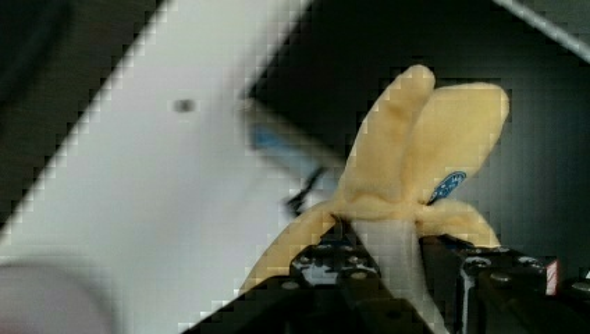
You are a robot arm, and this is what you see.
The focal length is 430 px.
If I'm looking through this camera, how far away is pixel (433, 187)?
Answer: 7 inches
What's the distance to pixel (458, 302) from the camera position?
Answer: 5 inches
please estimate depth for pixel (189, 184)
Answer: 19 inches
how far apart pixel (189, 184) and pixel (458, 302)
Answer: 16 inches
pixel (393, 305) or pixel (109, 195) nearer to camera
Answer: pixel (393, 305)
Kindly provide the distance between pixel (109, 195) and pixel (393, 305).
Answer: 18 inches
